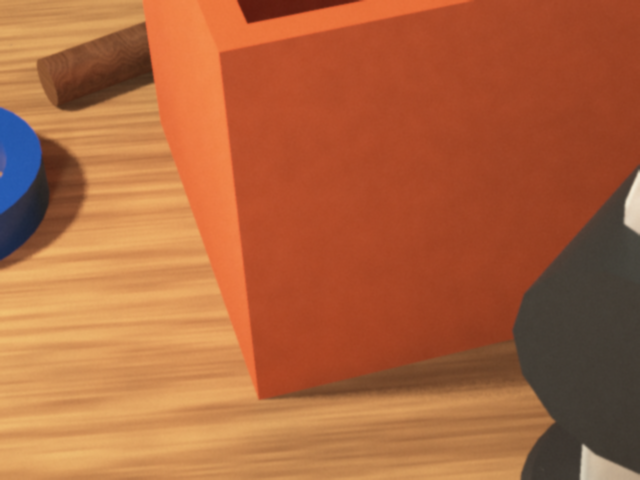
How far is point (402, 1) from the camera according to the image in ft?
1.924

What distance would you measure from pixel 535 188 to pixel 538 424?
3.68 inches

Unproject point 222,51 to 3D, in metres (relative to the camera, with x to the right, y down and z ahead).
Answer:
(-0.033, -0.064, 0.569)

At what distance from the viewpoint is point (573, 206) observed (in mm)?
660

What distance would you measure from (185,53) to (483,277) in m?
0.148

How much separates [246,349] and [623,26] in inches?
7.86

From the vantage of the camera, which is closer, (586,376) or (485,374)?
(586,376)

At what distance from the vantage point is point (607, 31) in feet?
1.999

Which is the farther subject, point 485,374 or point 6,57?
point 6,57

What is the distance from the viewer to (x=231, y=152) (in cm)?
59.7

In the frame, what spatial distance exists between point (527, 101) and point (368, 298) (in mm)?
102

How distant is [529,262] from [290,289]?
10.0cm

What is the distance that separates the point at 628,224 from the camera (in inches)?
19.65

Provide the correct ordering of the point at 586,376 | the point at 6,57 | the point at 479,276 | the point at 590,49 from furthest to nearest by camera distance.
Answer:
the point at 6,57, the point at 479,276, the point at 590,49, the point at 586,376

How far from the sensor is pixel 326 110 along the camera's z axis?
0.597 m

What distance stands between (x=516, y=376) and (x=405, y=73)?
0.151m

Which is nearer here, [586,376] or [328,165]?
[586,376]

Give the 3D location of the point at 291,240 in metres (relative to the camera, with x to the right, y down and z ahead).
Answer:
(-0.011, 0.000, 0.631)

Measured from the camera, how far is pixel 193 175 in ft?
2.407

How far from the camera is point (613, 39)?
613 millimetres

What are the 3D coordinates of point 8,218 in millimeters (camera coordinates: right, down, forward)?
(-139, -10, 747)

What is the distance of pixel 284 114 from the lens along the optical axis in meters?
0.593

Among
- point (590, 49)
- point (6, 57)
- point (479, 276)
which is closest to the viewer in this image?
point (590, 49)
